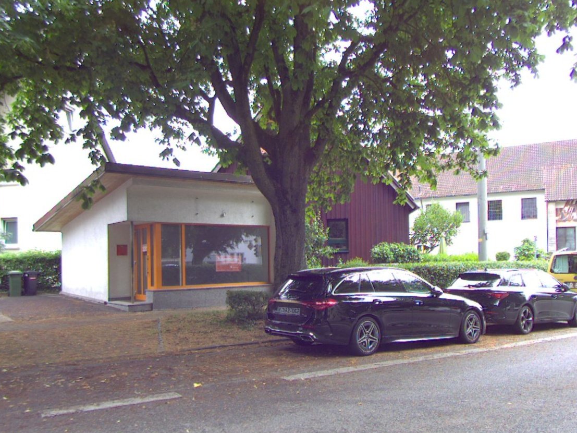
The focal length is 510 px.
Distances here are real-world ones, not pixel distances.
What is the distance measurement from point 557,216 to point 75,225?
49.6 meters

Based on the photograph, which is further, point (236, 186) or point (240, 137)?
point (236, 186)

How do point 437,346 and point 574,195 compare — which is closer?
point 437,346

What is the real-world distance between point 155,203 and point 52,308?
4.06 m

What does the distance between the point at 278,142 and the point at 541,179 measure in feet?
168

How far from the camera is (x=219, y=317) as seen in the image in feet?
35.5

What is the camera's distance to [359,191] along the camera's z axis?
72.8 feet

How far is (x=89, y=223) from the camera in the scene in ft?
54.8

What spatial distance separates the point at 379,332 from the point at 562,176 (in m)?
53.4

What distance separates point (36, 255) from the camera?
1969cm

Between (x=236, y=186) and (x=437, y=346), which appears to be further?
(x=236, y=186)

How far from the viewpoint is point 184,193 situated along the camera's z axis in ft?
51.7

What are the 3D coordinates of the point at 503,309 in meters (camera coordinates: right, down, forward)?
(4.67, 1.96, 11.53)

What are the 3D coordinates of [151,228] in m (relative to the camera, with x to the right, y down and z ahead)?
(-4.09, 0.34, 15.04)

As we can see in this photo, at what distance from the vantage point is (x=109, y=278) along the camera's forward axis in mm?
15551

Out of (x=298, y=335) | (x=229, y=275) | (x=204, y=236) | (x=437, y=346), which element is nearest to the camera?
(x=298, y=335)

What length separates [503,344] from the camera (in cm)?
960

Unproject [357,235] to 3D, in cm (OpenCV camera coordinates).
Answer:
(290, 77, 2214)

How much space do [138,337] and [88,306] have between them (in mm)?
5813

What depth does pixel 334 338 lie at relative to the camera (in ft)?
27.0

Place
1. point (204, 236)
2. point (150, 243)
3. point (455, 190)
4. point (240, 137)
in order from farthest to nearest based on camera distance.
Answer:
point (455, 190) → point (204, 236) → point (150, 243) → point (240, 137)

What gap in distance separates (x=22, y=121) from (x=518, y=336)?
1050 centimetres

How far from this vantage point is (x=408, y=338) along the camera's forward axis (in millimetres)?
10198
